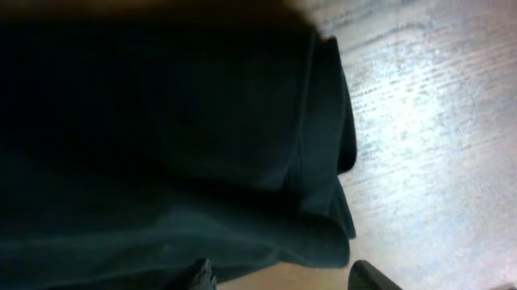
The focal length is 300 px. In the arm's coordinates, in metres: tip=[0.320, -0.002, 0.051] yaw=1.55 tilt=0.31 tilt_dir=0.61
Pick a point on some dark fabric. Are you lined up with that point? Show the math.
Dark fabric: pixel (173, 145)
Spot straight below the gripper: (262, 189)
Offset right in the picture ≈ -0.031 m
Offset up in the picture ≈ 0.022 m
Picture right, in the arm's axes = (cos(yaw), sin(yaw)) = (cos(1.55), sin(1.55)) = (0.021, 1.000)
Picture up, in the arm's axes = (-sin(yaw), cos(yaw)) = (-1.000, 0.021)
Move = offset right * picture right + offset up * picture up = -0.031 * (0.021, 1.000) + 0.022 * (-1.000, 0.021) = (-0.023, -0.031) m
Target = tip + move = (0.320, -0.002) + (-0.023, -0.031) = (0.297, -0.033) m
Distance to move = sqrt((-0.023)^2 + (-0.031)^2) = 0.039 m
Lined up (within 0.02 m)? 0.039 >= 0.02, so no
